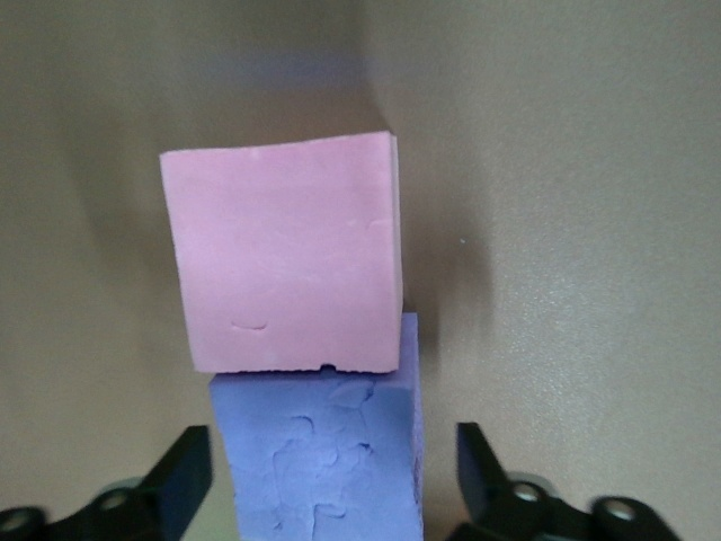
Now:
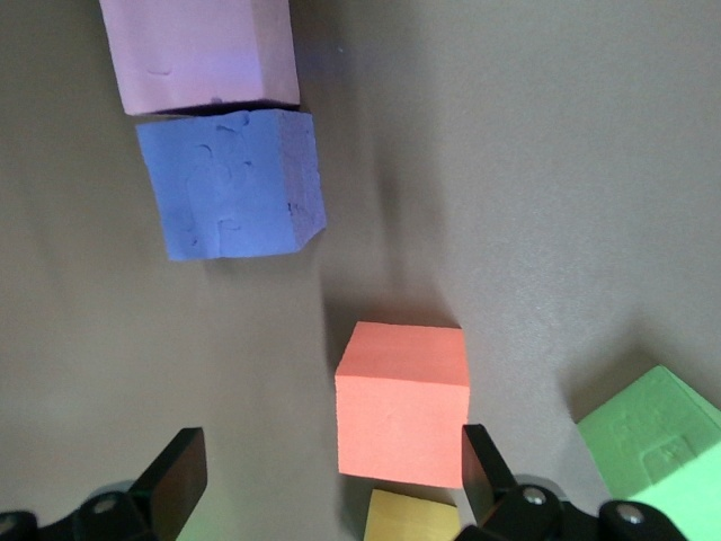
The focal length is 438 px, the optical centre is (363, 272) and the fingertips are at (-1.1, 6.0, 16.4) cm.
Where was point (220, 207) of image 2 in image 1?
[319, 491]
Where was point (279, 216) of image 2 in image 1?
[403, 510]
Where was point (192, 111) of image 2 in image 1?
[289, 373]
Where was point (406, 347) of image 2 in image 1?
out of view
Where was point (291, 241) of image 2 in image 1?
[415, 538]
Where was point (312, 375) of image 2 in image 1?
out of view
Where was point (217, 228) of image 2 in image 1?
[313, 512]
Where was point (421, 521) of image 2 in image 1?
out of view
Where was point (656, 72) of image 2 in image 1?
out of view
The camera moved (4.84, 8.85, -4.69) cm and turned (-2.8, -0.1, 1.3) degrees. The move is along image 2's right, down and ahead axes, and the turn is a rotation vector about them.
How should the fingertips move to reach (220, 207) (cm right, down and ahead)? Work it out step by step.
Match in image 1: (319, 491)
Lens distortion: small
With the camera's turn undone = (319, 491) rotated by (2.8, 0.1, -1.3) degrees = (325, 466)
Shift in y = 466 - 207 = 259 px
Pixels from centre = 466 - 272 = 194 px
Depth = (focal length * move down - pixels from centre * move ahead) / shift = (438 * 8.85 - 194 * (-4.69)) / 259 = (3876.3 - (-909.86)) / 259 = 4786.16 / 259 = 18.5 cm
Right of the camera = (x - centre x) * depth / focal length = (220 - 363) * 18.5 / 438 = -6.0 cm
Down from the camera = (y - centre y) * depth / focal length = (207 - 272) * 18.5 / 438 = -2.7 cm
Offset = (right, down, depth) - fingertips = (-6.0, -2.7, 18.5) - (-1.1, 6.0, 16.4) = (-4.9, -8.7, 2.1) cm
Would the fingertips close on that exact spot? no
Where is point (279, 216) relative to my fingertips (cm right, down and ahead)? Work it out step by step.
Match in image 1: (403, 510)
Lens distortion: small
With the camera's turn undone = (403, 510) rotated by (2.8, 0.1, -1.3) degrees = (408, 482)
Shift in y = 482 - 216 = 266 px
Pixels from centre = 482 - 272 = 210 px
Depth = (focal length * move down - pixels from centre * move ahead) / shift = (438 * 8.85 - 210 * (-4.69)) / 266 = (3876.3 - (-984.9)) / 266 = 4861.2 / 266 = 18.3 cm
Right of the camera = (x - centre x) * depth / focal length = (279 - 363) * 18.3 / 438 = -3.5 cm
Down from the camera = (y - centre y) * depth / focal length = (216 - 272) * 18.3 / 438 = -2.3 cm
Offset = (right, down, depth) - fingertips = (-3.5, -2.3, 18.3) - (-1.1, 6.0, 16.4) = (-2.4, -8.3, 1.9) cm
Would the fingertips close on that exact spot? no
